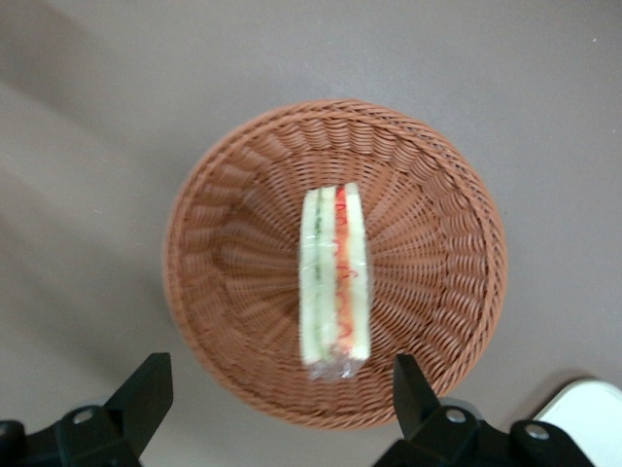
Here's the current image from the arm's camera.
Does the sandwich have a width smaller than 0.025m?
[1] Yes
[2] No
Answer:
[2]
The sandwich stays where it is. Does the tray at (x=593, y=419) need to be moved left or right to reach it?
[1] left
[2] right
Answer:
[1]
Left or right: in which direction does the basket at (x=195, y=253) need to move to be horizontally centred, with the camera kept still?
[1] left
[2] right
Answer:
[2]
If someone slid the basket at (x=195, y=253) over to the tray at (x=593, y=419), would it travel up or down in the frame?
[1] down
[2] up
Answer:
[1]
